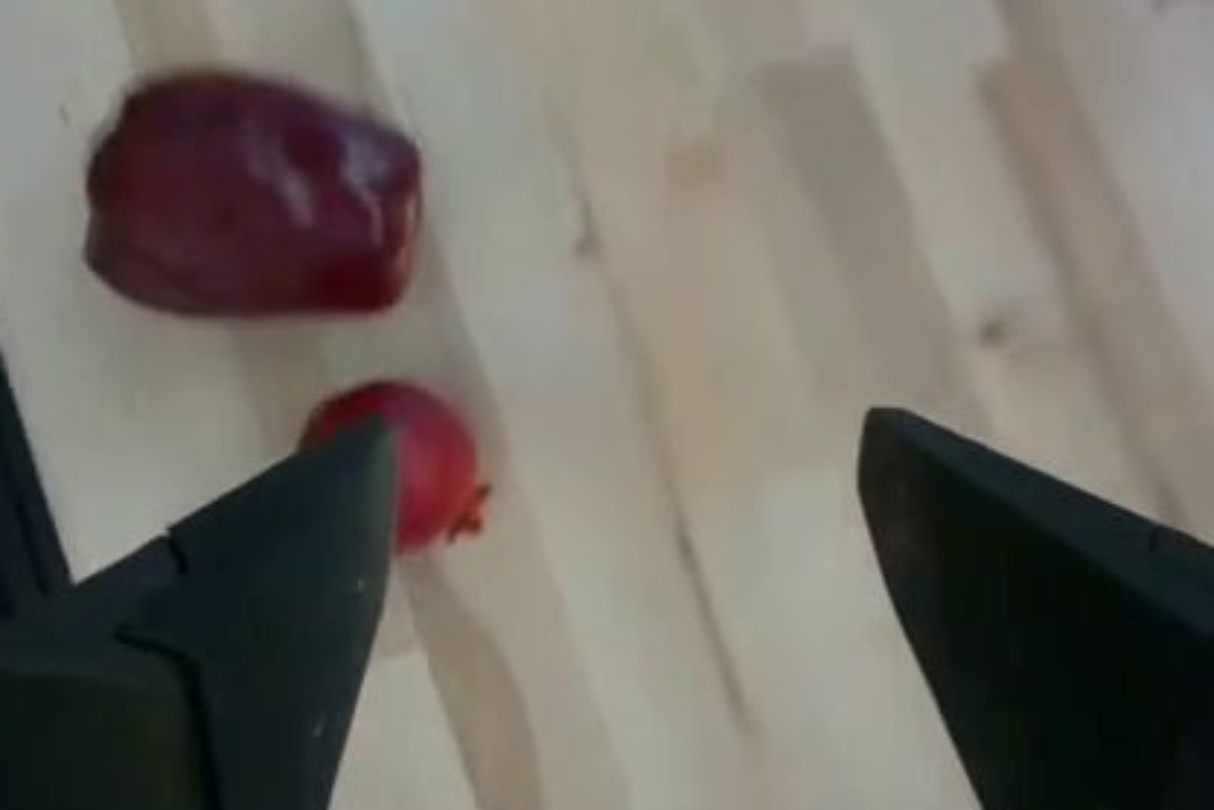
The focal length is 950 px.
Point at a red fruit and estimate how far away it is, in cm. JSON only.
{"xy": [254, 187], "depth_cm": 22.9}
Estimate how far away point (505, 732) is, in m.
0.28
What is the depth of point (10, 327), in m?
0.29
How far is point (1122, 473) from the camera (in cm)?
26.8
